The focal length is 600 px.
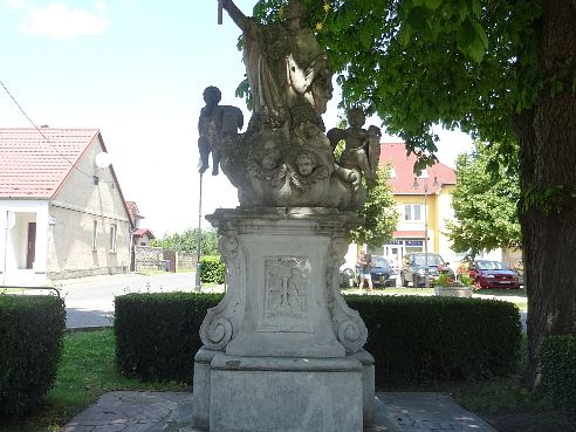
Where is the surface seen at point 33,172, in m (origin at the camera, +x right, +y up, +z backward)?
(-11.72, 1.99, -27.48)

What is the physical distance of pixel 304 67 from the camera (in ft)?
18.2

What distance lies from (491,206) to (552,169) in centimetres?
2660

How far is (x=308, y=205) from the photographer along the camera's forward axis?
5.18 metres

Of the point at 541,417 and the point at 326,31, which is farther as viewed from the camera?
the point at 326,31

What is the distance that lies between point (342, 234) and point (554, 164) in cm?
314

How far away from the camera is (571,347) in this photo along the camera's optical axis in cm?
530

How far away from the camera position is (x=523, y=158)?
25.3 ft

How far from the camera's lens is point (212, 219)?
17.6 feet

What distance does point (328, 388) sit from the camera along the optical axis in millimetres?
4879

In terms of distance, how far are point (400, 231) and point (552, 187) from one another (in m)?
44.3

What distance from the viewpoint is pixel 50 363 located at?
244 inches

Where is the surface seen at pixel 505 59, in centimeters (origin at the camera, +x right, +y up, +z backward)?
(295, 213, -824)

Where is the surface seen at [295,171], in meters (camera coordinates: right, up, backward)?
(0.06, 0.38, -5.18)

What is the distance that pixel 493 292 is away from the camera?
2901 centimetres

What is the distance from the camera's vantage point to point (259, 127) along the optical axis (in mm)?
5433

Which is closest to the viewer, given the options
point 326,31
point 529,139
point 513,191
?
point 529,139

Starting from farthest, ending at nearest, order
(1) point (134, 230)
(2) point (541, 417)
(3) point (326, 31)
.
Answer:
(1) point (134, 230)
(3) point (326, 31)
(2) point (541, 417)

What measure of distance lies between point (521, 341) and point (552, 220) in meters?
2.88

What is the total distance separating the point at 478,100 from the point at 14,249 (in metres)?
23.5

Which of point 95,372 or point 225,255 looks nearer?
point 225,255

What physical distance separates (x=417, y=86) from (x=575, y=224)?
2.97 meters

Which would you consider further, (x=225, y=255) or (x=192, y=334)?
(x=192, y=334)
